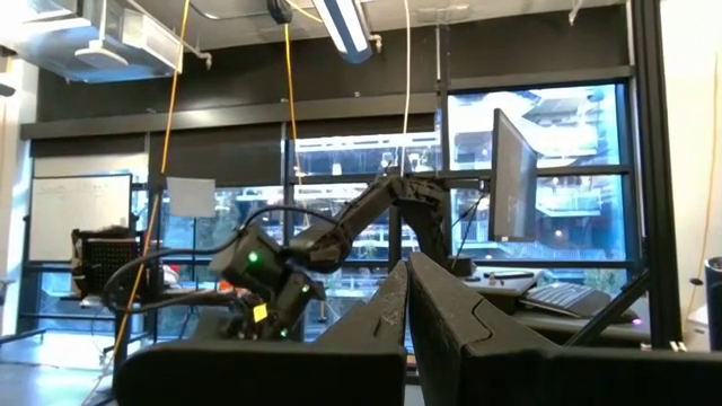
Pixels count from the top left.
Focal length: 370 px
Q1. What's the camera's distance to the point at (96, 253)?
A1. Around 2.10 meters

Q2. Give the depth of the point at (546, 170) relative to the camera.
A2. Around 3.16 meters

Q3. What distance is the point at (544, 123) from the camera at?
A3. Around 3.17 meters

